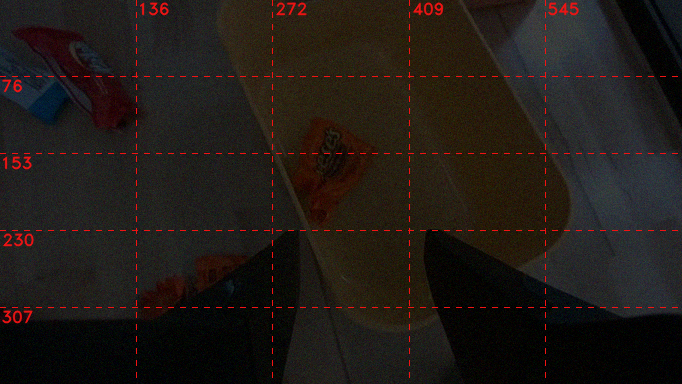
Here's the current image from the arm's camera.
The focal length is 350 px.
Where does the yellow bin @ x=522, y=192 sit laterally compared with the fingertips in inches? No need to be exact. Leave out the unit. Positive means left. -4
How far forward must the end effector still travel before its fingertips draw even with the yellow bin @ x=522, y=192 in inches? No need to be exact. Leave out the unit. 4
